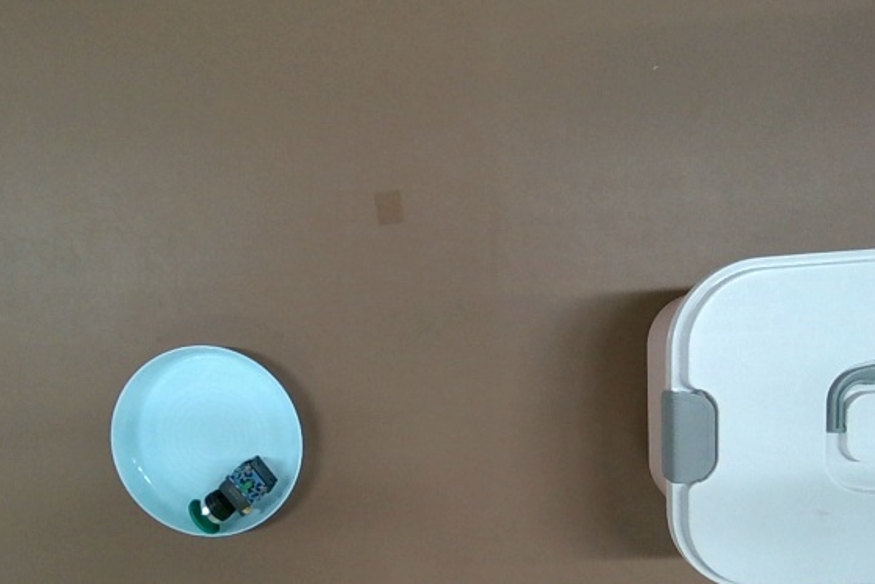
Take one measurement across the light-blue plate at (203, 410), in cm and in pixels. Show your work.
True span ≈ 18.4 cm
Edges: (112, 441), (301, 441)
Span in pixels = 301 - 112 = 189 px
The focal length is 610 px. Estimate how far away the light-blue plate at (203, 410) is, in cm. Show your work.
Distance = focal length × true span / span in pixels = 610 × 18.4 / 189 = 59.4 cm
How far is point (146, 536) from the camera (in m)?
0.608
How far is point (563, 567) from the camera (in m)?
0.591
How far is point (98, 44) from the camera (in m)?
0.547
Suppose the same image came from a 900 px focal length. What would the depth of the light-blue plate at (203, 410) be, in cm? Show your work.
Distance = focal length × true span / span in pixels = 900 × 18.4 / 189 = 87.6 cm
